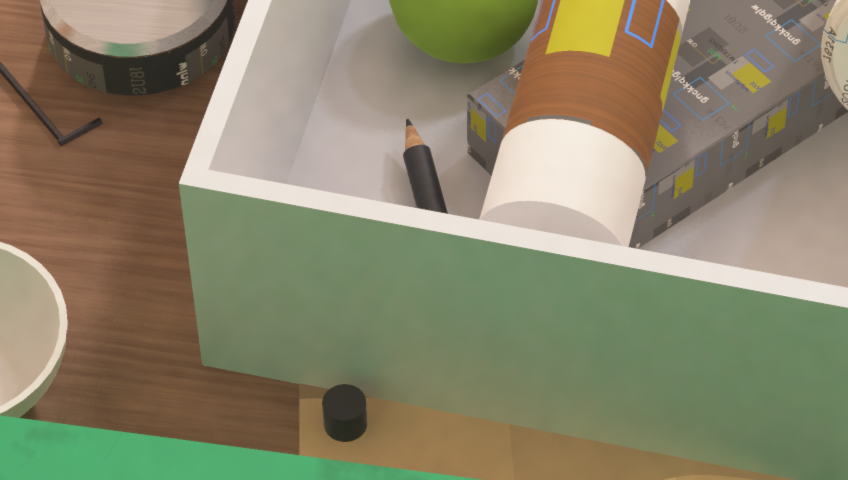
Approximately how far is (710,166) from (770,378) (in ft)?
0.461

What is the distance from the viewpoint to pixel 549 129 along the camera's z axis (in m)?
1.171

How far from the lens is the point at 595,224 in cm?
115.5

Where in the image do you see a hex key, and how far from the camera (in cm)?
(42, 115), 130.6 cm

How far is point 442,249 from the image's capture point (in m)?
1.123

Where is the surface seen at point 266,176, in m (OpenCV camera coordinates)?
(-0.066, -0.026, 1.239)

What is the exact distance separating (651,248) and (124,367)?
22.7cm

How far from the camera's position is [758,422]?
3.811 feet

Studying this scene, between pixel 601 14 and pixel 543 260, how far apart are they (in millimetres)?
134

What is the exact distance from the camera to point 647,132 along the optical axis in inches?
46.82

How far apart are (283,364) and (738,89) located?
8.93 inches

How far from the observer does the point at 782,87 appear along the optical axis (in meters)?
1.257

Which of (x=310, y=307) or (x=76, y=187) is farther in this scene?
(x=76, y=187)

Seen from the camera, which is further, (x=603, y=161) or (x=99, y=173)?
(x=99, y=173)

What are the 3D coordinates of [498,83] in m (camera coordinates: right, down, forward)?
(0.032, -0.066, 1.260)

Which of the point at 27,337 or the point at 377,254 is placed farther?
the point at 27,337

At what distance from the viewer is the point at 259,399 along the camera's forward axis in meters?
1.215

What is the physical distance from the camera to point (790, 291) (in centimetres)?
109.5
